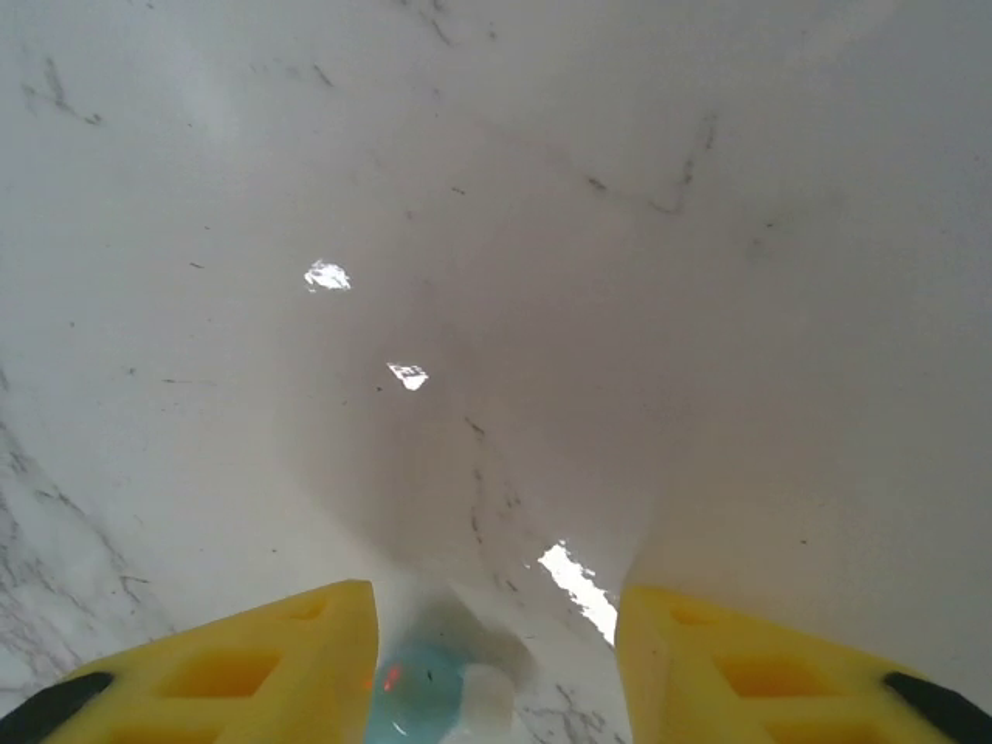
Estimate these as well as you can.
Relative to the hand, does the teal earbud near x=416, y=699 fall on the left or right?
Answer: Left
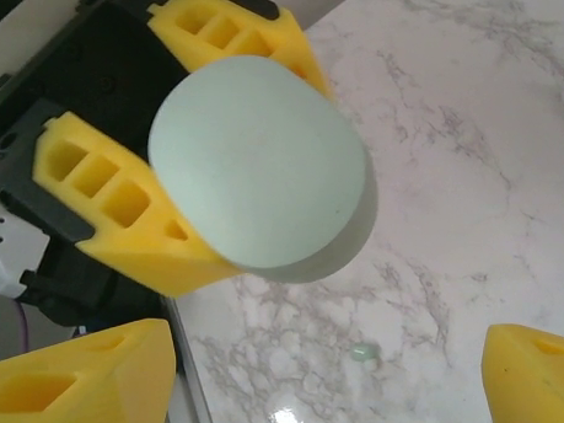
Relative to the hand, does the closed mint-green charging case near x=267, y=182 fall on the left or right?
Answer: Left
